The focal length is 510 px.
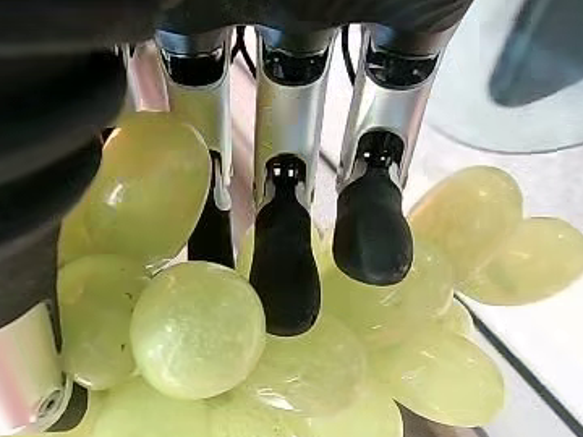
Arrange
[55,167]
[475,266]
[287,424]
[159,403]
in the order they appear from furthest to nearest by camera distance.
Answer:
[475,266] > [287,424] > [159,403] > [55,167]

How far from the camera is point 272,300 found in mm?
103

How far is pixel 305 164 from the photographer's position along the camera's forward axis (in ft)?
0.451

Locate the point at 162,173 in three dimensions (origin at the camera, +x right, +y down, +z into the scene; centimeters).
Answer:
(-2.7, -0.9, 10.8)

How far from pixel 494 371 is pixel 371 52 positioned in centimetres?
8.2

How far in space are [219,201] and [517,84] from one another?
1.789ft

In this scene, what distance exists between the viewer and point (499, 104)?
2.109 ft

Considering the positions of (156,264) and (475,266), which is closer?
(156,264)

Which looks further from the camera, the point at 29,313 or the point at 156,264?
the point at 156,264

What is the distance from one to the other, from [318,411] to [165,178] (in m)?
0.061

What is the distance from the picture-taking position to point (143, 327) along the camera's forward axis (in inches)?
3.34

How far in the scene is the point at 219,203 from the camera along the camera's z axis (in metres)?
0.152

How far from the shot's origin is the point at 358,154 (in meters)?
0.123

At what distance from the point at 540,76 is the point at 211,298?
1.922ft

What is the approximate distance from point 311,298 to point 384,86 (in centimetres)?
4.8

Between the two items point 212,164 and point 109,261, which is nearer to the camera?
point 109,261

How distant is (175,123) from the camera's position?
0.115m

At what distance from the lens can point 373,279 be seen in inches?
4.07

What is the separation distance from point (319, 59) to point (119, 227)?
0.059 meters

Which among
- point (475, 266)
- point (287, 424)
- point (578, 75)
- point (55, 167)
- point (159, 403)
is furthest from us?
point (578, 75)

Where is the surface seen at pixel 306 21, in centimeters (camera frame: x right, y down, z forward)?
(0.2, -2.8, 8.2)

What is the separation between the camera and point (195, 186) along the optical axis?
115 millimetres

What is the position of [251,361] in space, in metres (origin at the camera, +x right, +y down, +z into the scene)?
(-0.007, 0.026, 0.089)
